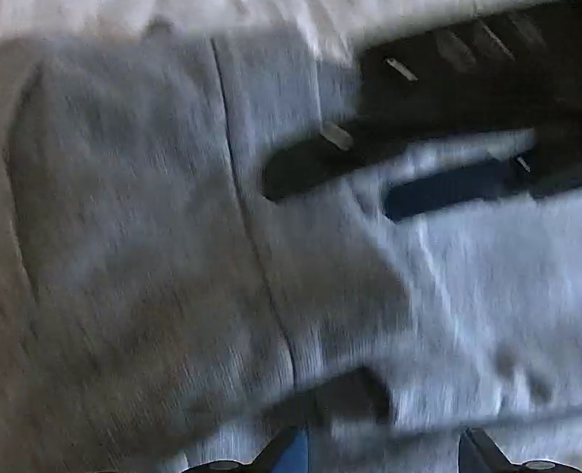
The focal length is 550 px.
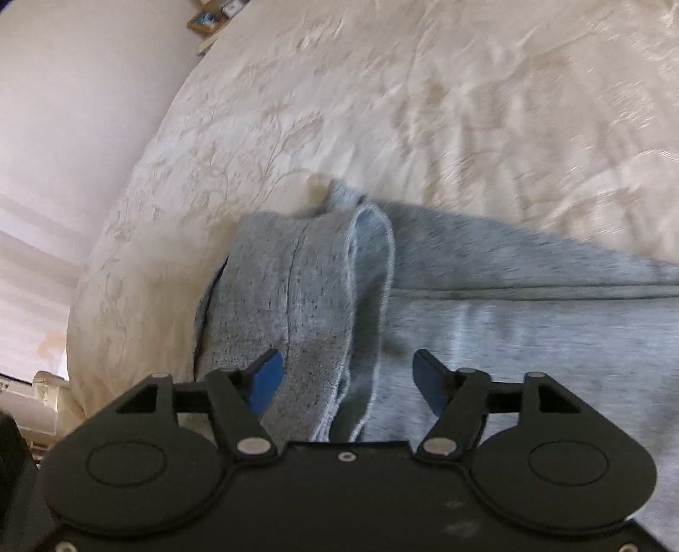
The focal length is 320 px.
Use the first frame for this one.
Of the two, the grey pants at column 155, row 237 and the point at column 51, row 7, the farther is the point at column 51, row 7.
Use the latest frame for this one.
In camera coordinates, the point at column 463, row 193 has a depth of 7.7 in.
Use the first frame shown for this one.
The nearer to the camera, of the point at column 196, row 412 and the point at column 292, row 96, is the point at column 196, row 412.
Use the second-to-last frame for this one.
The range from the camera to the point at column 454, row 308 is 8.1 in.
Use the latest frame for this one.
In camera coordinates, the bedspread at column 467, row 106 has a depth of 8.6 in.
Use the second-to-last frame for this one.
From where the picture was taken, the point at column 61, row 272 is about 6.5 in away.
